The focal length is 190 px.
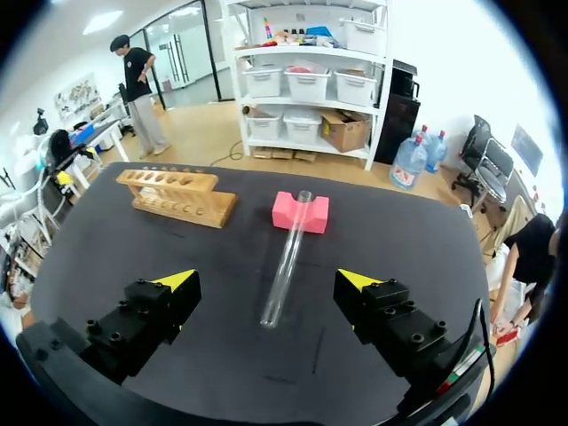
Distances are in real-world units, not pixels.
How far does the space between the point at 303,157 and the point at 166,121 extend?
2.872m

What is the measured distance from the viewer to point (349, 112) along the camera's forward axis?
53.80 inches

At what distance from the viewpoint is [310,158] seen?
1612 mm

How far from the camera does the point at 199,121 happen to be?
258.9 centimetres

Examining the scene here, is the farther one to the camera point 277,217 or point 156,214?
point 156,214

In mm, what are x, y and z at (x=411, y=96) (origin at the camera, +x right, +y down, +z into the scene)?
(1223, -975, 1094)

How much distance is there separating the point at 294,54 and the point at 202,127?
1661 millimetres

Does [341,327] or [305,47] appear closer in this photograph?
[341,327]

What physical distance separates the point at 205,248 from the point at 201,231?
3.5cm

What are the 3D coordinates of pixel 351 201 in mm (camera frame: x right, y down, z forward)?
(143, -10, 322)

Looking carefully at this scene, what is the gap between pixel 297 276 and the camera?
240 millimetres

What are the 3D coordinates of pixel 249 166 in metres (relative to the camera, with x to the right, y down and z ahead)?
(-0.207, -0.366, 1.671)

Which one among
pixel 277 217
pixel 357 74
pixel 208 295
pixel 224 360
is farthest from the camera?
pixel 357 74

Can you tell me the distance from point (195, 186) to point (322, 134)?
1.531 m

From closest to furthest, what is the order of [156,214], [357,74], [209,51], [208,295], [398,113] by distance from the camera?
[208,295], [156,214], [357,74], [398,113], [209,51]

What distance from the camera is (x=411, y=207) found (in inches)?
11.90

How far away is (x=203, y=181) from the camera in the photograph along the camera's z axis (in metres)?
0.248

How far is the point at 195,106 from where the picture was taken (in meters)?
3.154

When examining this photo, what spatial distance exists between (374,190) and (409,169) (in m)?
1.267

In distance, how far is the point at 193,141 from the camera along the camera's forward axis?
2.159 m

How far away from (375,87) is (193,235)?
1811 mm

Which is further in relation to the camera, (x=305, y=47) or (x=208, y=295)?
(x=305, y=47)

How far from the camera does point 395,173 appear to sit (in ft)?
4.443
